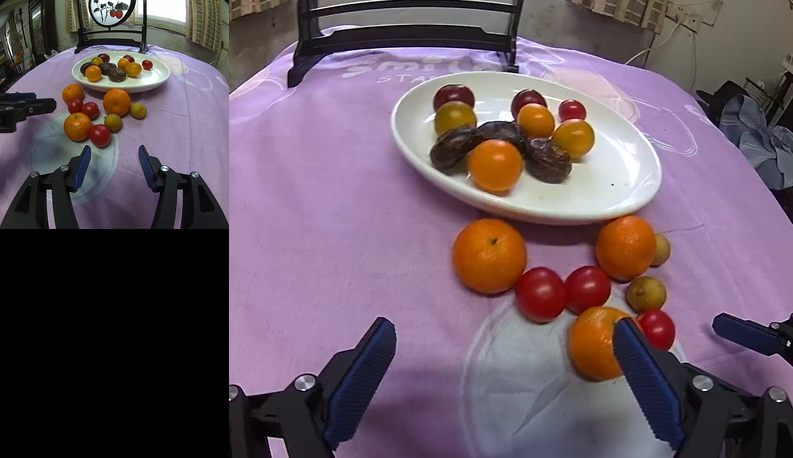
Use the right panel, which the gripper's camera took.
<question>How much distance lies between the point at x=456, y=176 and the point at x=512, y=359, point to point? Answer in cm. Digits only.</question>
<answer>13.9</answer>
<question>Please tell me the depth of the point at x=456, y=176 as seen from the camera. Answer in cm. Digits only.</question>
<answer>22.3</answer>
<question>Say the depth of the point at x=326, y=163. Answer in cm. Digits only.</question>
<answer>22.2</answer>
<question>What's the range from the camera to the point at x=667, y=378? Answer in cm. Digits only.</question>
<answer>7.0</answer>
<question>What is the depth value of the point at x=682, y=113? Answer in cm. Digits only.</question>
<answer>45.5</answer>
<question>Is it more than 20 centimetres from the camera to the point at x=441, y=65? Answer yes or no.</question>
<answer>Yes.</answer>
